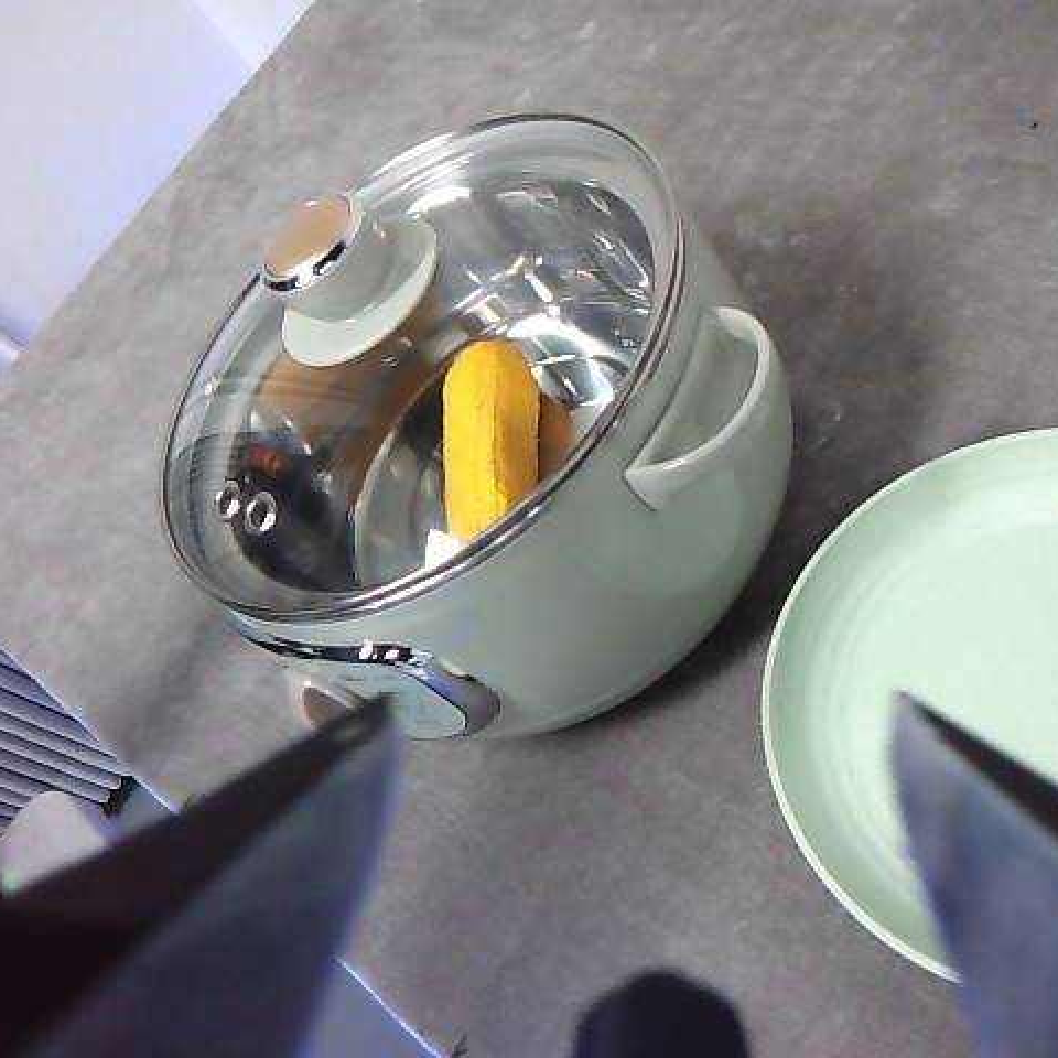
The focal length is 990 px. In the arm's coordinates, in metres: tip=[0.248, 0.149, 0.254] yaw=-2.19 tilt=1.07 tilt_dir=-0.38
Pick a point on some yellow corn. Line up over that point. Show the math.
Yellow corn: at (488, 391)
Where the gripper would land: (938, 1050)
Gap right in the image ~ -0.137 m
Gap up in the image ~ 0.251 m
Image right, in the arm's axes = (cos(yaw), sin(yaw)) = (cos(-2.19), sin(-2.19)) = (-0.580, -0.814)
Image up, in the arm's axes = (-sin(yaw), cos(yaw)) = (0.814, -0.580)
Move = gap right * image right + gap up * image up = -0.137 * (-0.580, -0.814) + 0.251 * (0.814, -0.580) = (0.284, -0.034) m
Goal = tip + move = (0.248, 0.149) + (0.284, -0.034) = (0.532, 0.115) m
Distance to move = sqrt(0.284**2 + (-0.034)**2) = 0.286 m
Lined up already (within 0.02 m)? 0.286 >= 0.02, so no
